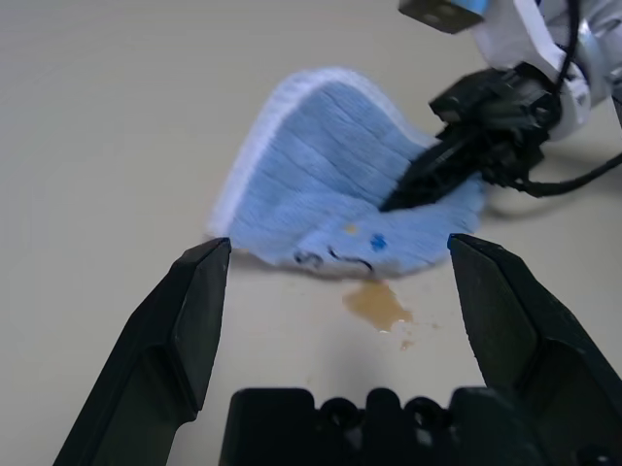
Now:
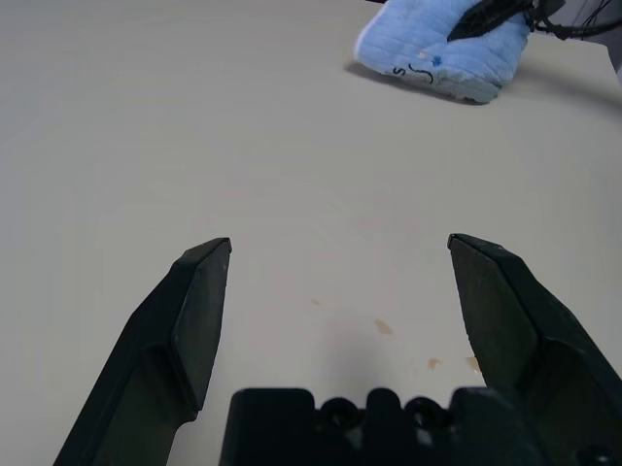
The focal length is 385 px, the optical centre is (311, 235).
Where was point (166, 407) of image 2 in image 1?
on the gripper
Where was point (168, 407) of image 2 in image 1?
on the gripper
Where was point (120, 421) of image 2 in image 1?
on the gripper
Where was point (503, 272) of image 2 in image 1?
on the gripper
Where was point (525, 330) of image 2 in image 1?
on the gripper
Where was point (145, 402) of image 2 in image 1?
on the gripper
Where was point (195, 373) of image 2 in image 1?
on the gripper
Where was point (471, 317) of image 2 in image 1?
on the gripper
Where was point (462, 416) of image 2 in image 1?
on the gripper
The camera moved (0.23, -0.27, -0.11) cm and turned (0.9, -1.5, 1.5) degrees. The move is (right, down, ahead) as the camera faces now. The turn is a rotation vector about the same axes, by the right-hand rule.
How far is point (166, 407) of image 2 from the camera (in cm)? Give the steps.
In image 1: it moves with the camera, so can't triangulate
Estimated depth ~ 8.4 cm
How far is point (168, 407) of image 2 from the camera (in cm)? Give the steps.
In image 1: it moves with the camera, so can't triangulate
Estimated depth ~ 8.4 cm
